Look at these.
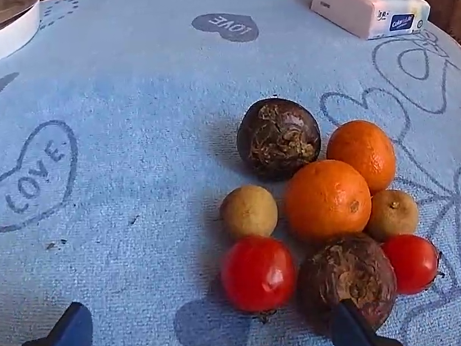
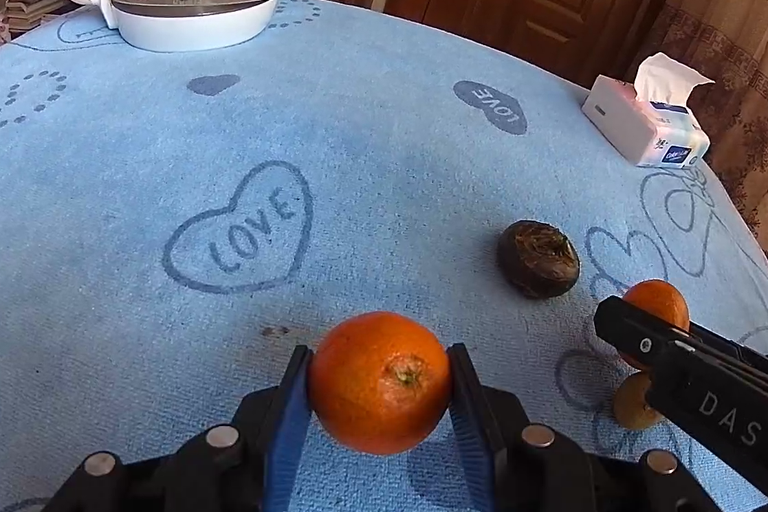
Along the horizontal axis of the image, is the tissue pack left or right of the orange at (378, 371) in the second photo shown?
right

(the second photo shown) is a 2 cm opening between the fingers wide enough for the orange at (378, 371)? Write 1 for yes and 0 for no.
0

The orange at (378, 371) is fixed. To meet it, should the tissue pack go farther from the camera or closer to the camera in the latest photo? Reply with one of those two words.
closer

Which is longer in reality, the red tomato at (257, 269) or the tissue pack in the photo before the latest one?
the tissue pack

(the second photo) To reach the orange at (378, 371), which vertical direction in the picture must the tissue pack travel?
down

